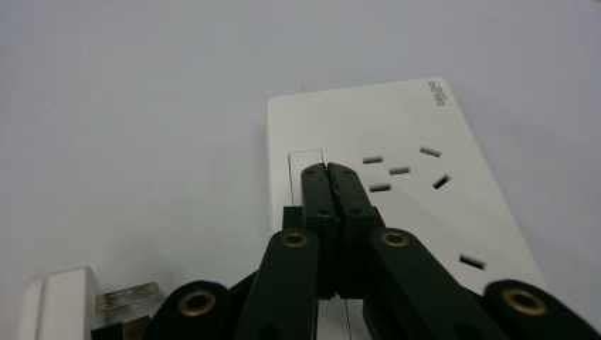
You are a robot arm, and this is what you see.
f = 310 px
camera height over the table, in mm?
130 millimetres

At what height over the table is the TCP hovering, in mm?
30 millimetres

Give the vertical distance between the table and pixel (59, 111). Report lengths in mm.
0 millimetres

